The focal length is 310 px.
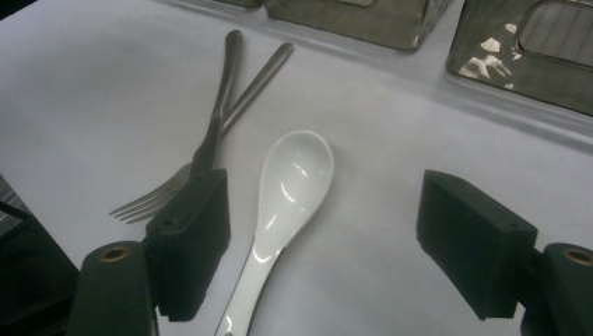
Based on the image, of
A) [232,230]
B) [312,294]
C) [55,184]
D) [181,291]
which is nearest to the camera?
[181,291]

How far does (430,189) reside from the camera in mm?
89

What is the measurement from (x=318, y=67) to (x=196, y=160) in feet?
0.393

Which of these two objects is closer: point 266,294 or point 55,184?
point 266,294

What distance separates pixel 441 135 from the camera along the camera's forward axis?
19.2 centimetres

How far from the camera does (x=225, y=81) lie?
248 mm

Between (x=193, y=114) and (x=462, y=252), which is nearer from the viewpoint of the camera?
(x=462, y=252)

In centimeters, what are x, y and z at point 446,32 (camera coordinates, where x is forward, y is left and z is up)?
(24.0, -12.0, 10.7)

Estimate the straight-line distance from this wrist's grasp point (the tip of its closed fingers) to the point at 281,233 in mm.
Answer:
60

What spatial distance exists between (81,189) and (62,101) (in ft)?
0.380

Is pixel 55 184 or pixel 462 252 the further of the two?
pixel 55 184

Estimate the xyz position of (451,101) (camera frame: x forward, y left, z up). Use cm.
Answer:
(20.4, -10.4, 4.5)

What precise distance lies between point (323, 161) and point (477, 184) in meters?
0.087

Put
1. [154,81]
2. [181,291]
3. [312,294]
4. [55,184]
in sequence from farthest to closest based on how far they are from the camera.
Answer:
[154,81], [55,184], [312,294], [181,291]

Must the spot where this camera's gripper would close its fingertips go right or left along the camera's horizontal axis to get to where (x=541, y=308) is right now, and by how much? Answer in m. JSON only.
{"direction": "right", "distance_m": 0.039}

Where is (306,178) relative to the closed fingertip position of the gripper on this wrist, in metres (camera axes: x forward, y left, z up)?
(0.063, 0.003, 0.001)

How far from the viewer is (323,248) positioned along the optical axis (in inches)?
6.52

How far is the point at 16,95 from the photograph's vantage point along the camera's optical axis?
11.61 inches

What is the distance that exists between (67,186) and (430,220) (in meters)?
0.245

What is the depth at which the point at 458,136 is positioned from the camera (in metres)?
0.189

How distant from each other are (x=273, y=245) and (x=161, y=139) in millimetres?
131

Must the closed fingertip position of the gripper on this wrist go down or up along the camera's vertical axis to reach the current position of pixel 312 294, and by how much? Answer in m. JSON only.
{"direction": "down", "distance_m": 0.058}

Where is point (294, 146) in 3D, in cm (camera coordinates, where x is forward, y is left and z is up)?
(18.1, 0.1, 1.3)

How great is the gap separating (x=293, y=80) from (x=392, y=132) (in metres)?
0.091

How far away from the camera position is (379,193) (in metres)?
0.177

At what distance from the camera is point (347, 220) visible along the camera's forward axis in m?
0.172

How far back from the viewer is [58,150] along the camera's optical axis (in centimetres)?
24.3
